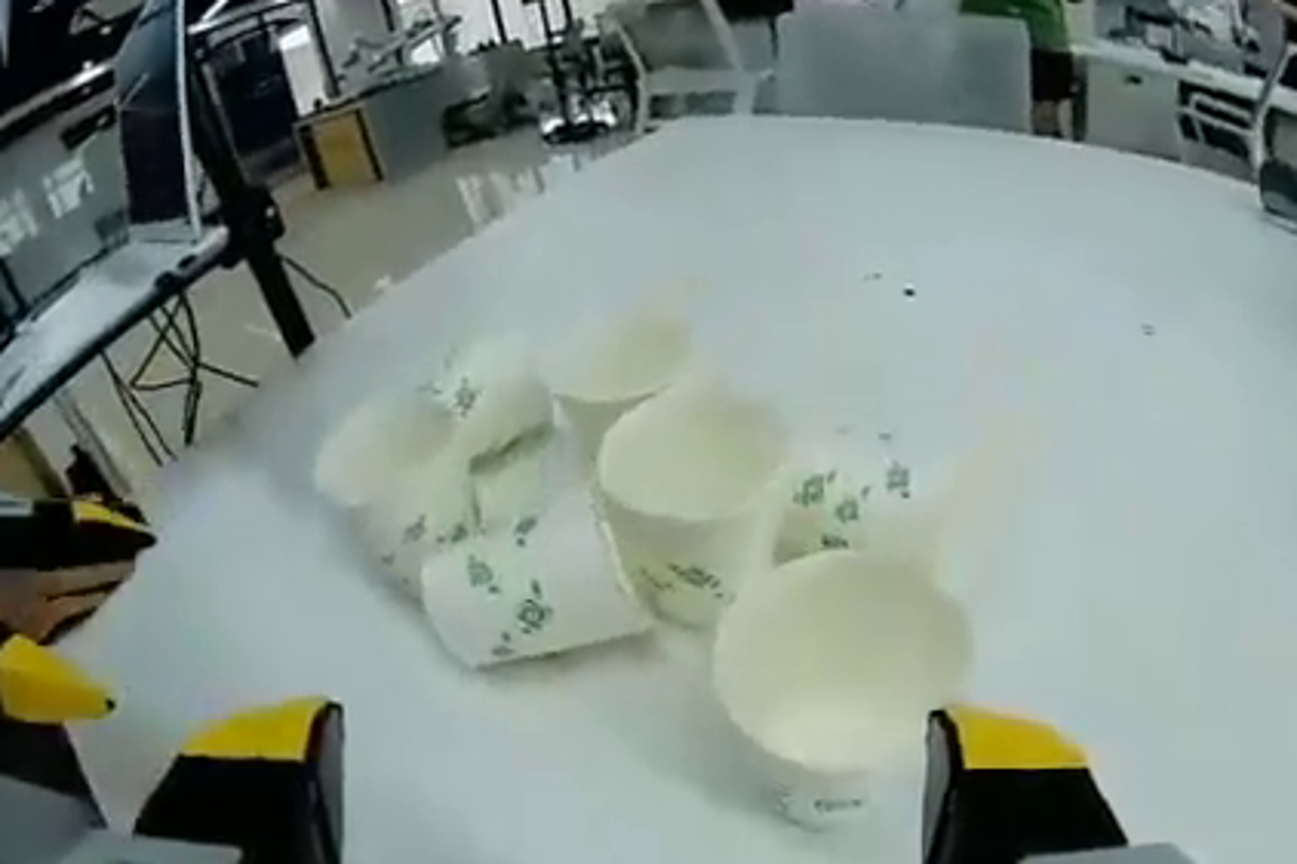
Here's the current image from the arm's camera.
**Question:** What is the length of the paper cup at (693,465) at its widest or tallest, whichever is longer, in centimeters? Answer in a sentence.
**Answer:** It's 10.1 centimeters long.

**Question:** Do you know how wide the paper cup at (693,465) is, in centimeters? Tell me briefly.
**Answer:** 6.6 centimeters

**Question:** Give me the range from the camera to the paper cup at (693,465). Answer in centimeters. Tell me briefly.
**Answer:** Looks like 24.2 centimeters.

